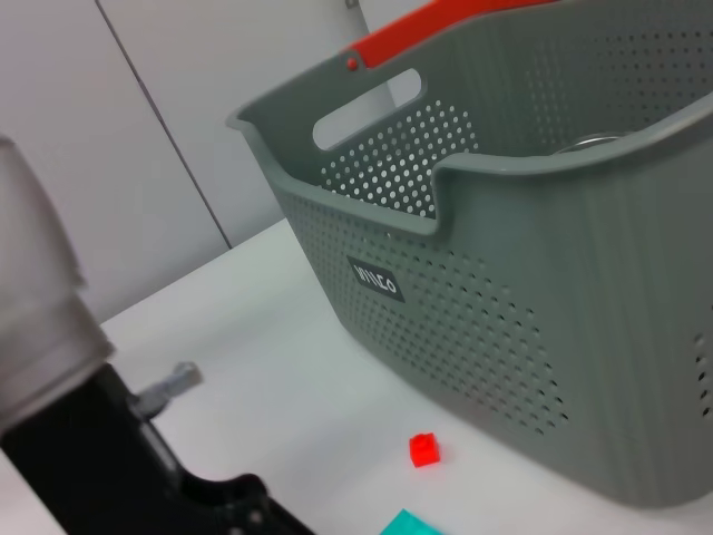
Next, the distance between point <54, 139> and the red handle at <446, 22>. Around 42.5 centimeters, point to point.
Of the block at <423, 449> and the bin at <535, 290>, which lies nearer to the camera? The bin is closer.
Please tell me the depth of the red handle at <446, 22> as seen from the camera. 55.7 centimeters.
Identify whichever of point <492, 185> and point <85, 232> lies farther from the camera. That's point <85, 232>.
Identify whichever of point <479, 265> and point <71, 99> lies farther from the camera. Probably point <71, 99>.
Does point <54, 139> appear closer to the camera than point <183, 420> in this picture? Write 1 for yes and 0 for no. 0
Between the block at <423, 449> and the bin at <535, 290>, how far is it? Close to 16.5 centimeters.
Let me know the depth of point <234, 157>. 80.4 centimeters or so.
